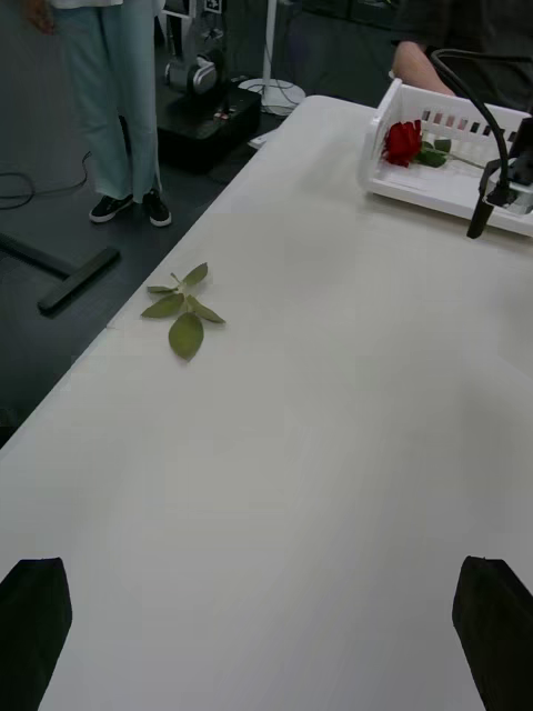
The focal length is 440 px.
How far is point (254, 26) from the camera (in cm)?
322.1
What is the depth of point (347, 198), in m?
0.788
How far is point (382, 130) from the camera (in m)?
0.793
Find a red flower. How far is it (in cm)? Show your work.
Pixel: (400, 144)
Edges: (385, 143), (421, 143)
Size in pixels = 421 − 385 = 36 px
True size ≈ 6.7 cm
Distance from the camera = focal length × true size ÷ size in pixels = 440 × 6.7 ÷ 36 = 81.9 cm
